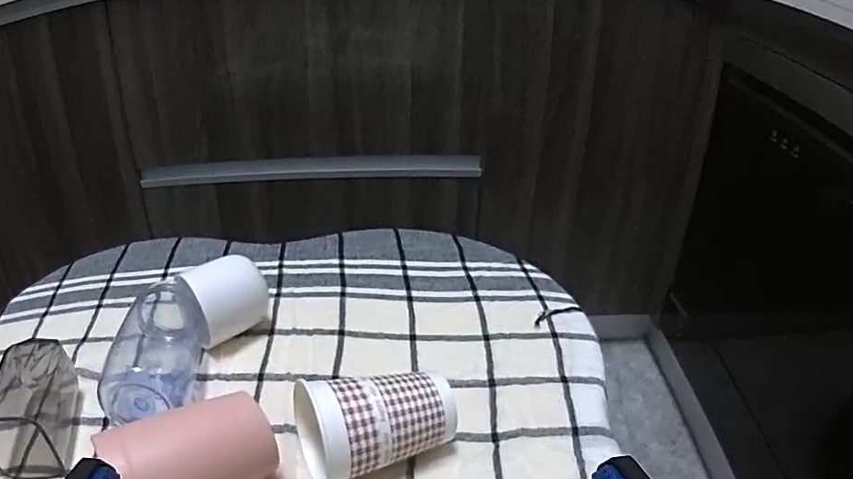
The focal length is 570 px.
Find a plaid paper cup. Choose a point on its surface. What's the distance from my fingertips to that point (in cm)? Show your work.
Where the fingertips would meet: pixel (360, 457), depth: about 12.9 cm
Plaid paper cup: pixel (379, 422), depth: about 32.6 cm
Forward = object depth - fingertip depth = 32.6 - 12.9 = 19.7 cm
Right of the fingertips: about 1.3 cm
Down from the fingertips: about 3.4 cm
Distance = sqrt(forward^2 + right^2 + down^2) = sqrt(19.7^2 + 1.3^2 + 3.4^2) = 20.0 cm
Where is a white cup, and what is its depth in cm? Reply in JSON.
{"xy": [225, 293], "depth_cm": 43.6}
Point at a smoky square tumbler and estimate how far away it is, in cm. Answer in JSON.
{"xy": [32, 409], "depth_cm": 32.3}
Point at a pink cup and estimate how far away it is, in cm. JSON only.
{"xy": [195, 464], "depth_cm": 30.4}
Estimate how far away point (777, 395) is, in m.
0.63
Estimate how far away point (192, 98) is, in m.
0.83
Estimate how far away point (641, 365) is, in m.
1.08
